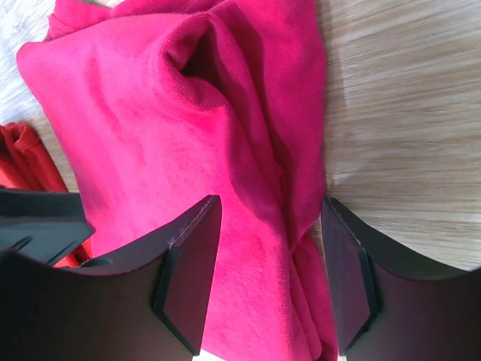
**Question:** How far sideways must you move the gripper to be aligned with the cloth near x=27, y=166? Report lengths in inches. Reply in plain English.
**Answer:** Centering the tool tip on the cloth near x=27, y=166 calls for a sideways translation of 10.0 inches to the left.

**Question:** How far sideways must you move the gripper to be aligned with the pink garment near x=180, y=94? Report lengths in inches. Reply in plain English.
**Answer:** Centering the tool tip on the pink garment near x=180, y=94 calls for a sideways translation of 1.5 inches to the left.

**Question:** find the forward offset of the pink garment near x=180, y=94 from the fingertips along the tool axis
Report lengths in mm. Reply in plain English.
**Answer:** The forward offset of the pink garment near x=180, y=94 from the gripper's fingertips along the tool axis is 31 millimetres.

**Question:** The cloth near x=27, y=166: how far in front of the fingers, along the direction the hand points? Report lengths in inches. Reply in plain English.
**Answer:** The approach-axis offset between the TCP and the cloth near x=27, y=166 is 5.3 inches.

